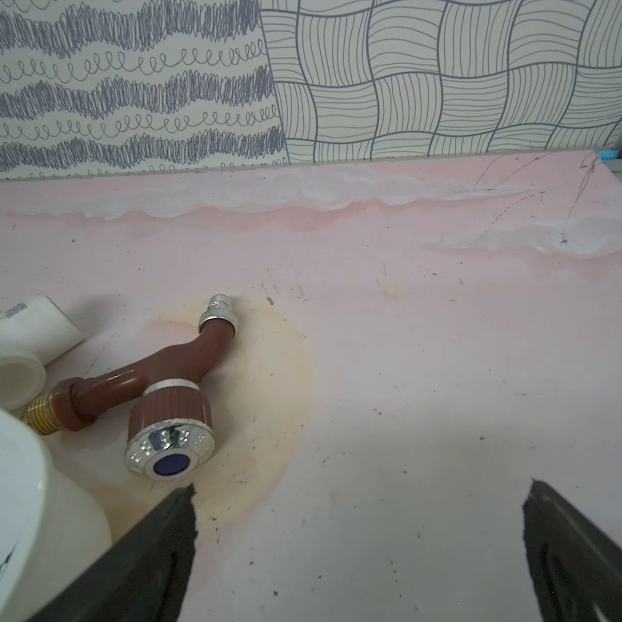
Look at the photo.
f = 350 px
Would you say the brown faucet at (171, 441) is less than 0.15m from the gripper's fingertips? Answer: yes
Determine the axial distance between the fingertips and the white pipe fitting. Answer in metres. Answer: 0.102
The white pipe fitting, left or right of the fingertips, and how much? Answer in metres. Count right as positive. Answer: -0.202
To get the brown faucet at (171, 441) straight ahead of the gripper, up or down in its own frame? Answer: down
